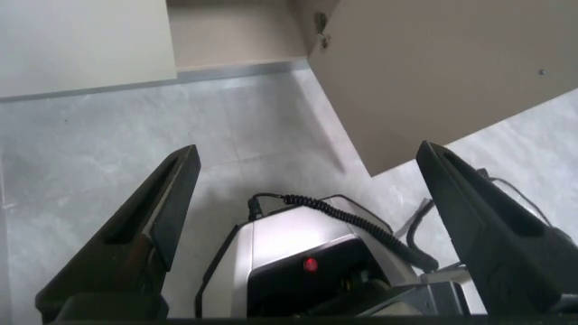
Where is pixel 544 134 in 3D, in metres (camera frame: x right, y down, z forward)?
(1.127, -0.142, 1.286)

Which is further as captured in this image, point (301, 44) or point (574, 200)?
point (574, 200)

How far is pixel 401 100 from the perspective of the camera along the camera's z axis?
1.987 ft

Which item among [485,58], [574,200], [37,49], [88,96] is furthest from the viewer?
[574,200]

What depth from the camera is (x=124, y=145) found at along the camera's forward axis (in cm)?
78.3

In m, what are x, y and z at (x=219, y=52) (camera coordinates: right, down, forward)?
(-0.184, -0.297, 0.766)

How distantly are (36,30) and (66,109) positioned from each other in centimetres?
29.9

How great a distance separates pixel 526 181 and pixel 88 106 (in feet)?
5.206

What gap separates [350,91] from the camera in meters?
0.739

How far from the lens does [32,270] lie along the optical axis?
2.162ft

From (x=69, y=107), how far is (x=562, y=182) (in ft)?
6.046

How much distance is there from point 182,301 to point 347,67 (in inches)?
28.31

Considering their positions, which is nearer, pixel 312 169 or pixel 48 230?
pixel 48 230

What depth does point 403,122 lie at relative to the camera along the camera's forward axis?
2.011 feet

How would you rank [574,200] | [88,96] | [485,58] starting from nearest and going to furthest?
[485,58] → [88,96] → [574,200]

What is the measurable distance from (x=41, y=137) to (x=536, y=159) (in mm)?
1758

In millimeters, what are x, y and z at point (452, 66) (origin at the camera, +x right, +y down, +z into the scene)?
(274, -169, 493)

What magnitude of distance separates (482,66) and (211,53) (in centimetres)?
60.5

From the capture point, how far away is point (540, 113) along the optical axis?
1304mm

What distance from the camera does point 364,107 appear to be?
0.709 m

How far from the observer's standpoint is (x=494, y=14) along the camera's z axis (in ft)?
1.369

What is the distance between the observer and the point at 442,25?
0.491m

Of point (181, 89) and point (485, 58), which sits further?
point (181, 89)
